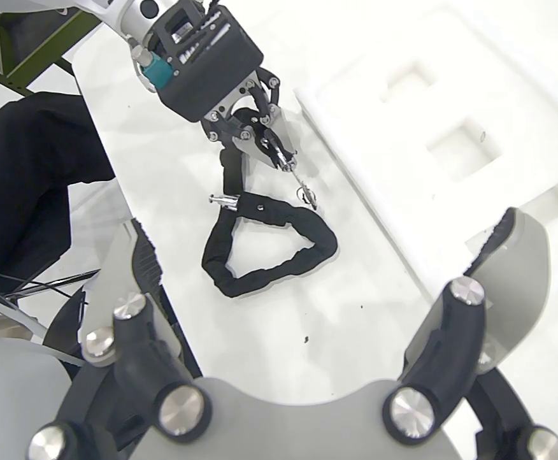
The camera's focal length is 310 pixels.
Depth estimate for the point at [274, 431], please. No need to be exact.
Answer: 0.06 m
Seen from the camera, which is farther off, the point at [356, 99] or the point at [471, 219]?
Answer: the point at [356, 99]
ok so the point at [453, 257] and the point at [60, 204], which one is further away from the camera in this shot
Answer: the point at [60, 204]
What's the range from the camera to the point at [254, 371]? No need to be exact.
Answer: 0.35 m
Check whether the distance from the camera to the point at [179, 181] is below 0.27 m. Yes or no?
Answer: no
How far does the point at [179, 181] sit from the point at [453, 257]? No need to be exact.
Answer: 0.35 m
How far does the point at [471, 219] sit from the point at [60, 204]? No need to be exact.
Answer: 0.80 m
